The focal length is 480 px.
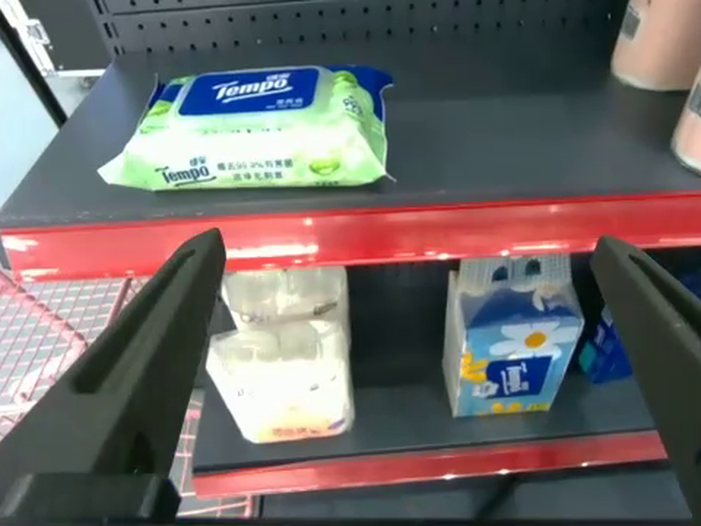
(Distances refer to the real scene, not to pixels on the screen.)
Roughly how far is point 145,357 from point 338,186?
275 millimetres

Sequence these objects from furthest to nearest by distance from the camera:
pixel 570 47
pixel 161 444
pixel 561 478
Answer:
1. pixel 561 478
2. pixel 570 47
3. pixel 161 444

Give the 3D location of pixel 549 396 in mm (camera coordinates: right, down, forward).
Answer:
(263, 177, 623)

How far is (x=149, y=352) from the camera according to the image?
8.9 centimetres

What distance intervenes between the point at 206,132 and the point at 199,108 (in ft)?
0.084

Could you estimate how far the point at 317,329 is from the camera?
596mm

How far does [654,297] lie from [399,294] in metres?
0.729

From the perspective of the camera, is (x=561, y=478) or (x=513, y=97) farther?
(x=561, y=478)

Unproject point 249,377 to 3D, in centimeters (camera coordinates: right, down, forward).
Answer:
(-11.7, 13.3, 56.5)

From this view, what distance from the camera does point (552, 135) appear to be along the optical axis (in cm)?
38.7

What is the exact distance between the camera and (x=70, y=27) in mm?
2370

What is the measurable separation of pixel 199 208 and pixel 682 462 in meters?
0.321

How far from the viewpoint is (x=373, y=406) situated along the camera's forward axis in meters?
0.685

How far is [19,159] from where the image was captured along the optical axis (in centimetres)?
223.7

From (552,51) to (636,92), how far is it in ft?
0.357

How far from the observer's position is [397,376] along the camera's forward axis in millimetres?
717

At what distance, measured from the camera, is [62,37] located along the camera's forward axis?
2406 mm

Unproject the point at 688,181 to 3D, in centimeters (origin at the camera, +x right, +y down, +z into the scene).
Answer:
(24.2, -5.8, 33.4)

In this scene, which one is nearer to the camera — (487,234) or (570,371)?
(487,234)

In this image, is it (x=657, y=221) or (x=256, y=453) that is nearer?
(x=657, y=221)

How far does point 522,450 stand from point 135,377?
0.646m

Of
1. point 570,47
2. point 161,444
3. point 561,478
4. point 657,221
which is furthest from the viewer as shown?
point 561,478

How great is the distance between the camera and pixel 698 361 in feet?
0.271
